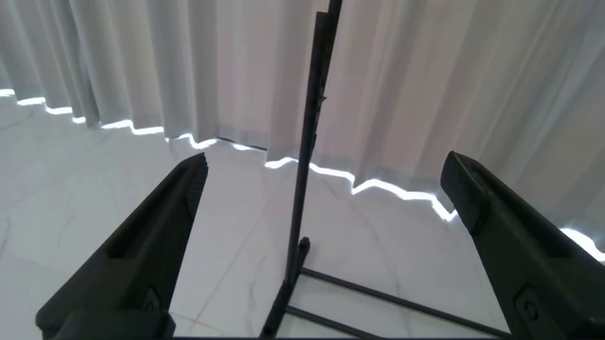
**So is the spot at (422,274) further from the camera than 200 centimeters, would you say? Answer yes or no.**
No

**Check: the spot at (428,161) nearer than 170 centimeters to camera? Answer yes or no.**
Yes

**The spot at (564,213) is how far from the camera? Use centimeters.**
It's roughly 121 centimeters from the lens.

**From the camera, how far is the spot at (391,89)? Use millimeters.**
About 1148 millimeters.

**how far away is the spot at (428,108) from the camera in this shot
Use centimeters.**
Approximately 115 centimeters.

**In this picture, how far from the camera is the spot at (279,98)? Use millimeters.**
1266 millimeters.

